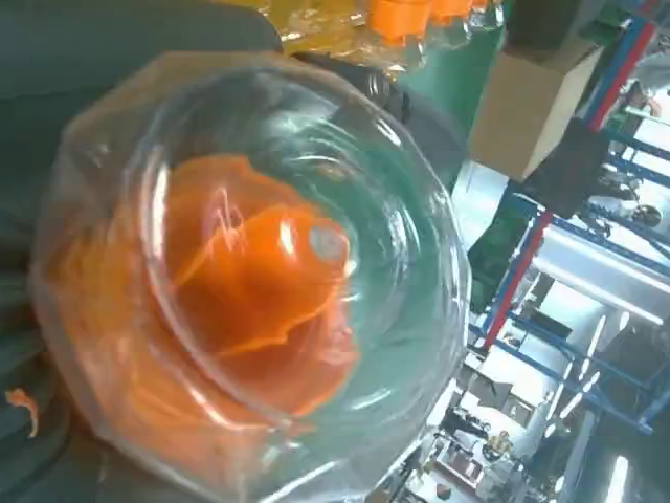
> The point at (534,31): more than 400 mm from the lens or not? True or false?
True.
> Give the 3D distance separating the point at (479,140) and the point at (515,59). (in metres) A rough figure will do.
0.16
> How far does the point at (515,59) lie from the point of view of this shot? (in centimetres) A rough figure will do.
75
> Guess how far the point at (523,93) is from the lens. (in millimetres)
769
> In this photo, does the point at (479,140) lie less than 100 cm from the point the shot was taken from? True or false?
True.
